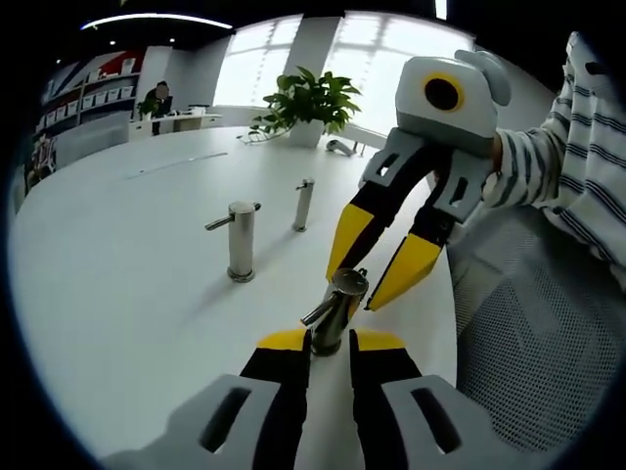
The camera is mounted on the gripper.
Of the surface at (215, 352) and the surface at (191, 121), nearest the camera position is the surface at (215, 352).
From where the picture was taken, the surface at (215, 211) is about 0.242 metres away.
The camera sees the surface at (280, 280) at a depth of 0.176 metres.
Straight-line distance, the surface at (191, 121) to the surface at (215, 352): 3.473 metres.
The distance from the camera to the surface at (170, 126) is 2.540 metres.
